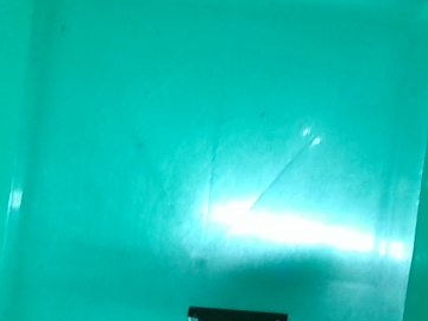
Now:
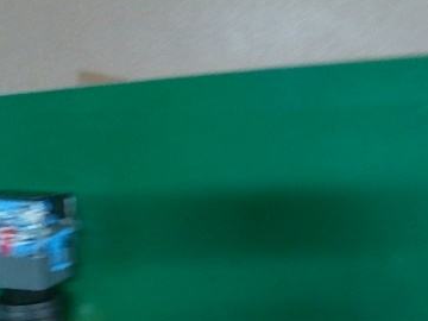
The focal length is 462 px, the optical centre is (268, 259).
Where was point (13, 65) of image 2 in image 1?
out of view
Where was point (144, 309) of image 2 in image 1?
out of view
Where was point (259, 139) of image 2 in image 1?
out of view
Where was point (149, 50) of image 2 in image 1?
out of view
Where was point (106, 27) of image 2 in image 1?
out of view
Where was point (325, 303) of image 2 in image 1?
out of view
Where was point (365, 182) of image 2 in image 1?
out of view
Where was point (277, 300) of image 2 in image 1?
out of view
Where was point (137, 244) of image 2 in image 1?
out of view
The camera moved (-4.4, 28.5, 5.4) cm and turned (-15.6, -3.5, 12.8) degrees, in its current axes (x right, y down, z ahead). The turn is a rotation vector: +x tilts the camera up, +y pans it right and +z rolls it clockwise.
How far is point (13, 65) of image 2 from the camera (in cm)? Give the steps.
In image 1: out of view, so can't triangulate
Depth ~ 26.1 cm
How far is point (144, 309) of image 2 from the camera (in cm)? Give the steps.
In image 1: out of view, so can't triangulate
Depth ~ 22.0 cm
